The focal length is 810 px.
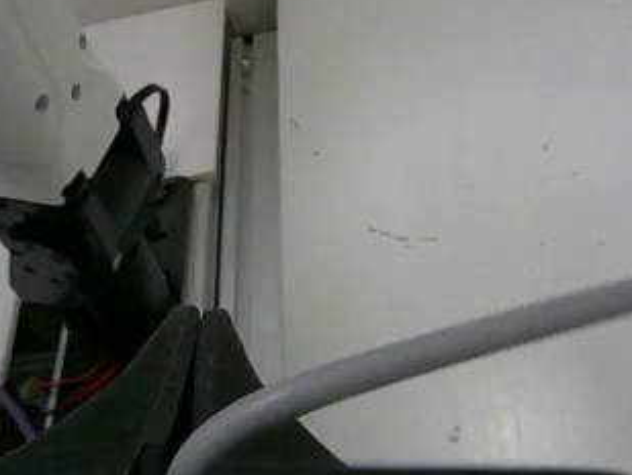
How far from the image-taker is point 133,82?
0.589 metres

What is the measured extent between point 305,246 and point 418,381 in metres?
0.109

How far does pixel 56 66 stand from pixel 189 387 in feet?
0.787

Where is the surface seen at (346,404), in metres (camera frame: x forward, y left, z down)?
(0.409, -0.015, 0.084)

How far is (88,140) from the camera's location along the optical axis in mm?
339

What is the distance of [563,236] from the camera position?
44.5cm

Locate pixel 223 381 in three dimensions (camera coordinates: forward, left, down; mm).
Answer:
(104, 12, 19)

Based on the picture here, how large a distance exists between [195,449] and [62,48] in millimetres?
262

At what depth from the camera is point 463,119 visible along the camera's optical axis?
51.0cm

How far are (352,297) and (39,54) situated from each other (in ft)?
0.725

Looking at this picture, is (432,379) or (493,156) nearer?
(432,379)

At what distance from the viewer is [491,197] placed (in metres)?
0.470

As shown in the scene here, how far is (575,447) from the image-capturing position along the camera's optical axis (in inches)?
14.83

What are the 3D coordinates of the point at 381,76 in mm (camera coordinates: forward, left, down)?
(549, -43, -109)

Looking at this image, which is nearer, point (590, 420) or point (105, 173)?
point (105, 173)

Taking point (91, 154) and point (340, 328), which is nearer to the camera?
point (91, 154)

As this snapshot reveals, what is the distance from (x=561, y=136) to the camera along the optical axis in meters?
0.487

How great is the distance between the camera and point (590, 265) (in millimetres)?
431

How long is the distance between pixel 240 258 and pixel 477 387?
165mm

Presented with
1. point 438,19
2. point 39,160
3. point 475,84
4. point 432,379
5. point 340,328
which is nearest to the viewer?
point 39,160

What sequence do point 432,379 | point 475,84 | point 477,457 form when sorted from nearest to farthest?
point 477,457 → point 432,379 → point 475,84

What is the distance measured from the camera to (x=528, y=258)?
441mm
